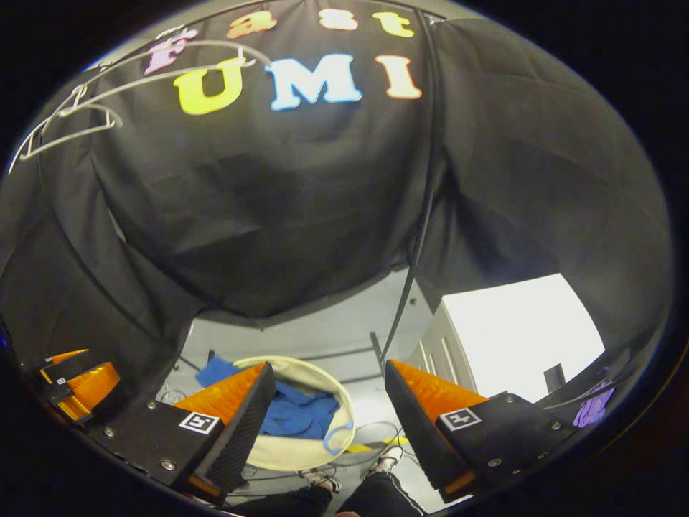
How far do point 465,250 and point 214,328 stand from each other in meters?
1.41

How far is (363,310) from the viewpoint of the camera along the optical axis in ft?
3.87

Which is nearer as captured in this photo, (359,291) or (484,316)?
(484,316)

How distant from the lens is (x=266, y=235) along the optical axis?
887 mm

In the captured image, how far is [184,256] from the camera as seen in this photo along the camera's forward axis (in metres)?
0.79

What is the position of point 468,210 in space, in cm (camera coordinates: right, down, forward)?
(58.6, -25.6, 95.8)

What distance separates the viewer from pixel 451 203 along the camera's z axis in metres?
1.06

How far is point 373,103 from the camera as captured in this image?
74.4cm

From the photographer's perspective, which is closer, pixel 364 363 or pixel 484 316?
pixel 484 316

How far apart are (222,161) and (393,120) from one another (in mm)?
717

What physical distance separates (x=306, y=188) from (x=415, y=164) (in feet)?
1.78

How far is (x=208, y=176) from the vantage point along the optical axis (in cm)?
70.1

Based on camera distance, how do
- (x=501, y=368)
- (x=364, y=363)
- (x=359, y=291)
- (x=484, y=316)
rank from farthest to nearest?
(x=359, y=291), (x=364, y=363), (x=484, y=316), (x=501, y=368)

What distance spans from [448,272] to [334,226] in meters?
0.72

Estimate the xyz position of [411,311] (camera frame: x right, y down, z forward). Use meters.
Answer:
(0.365, 0.319, 1.178)

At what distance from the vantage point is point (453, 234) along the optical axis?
1130mm

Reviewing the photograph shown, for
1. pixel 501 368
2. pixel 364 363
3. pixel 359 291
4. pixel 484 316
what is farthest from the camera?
pixel 359 291

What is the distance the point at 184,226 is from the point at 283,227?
41.6cm

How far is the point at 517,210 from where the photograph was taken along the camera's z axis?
27.15 inches

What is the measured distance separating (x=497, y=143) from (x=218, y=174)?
107.8cm

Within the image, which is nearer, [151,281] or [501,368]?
[501,368]

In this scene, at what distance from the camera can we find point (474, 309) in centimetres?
48.6

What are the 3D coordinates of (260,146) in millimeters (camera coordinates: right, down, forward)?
(-298, -469, 710)
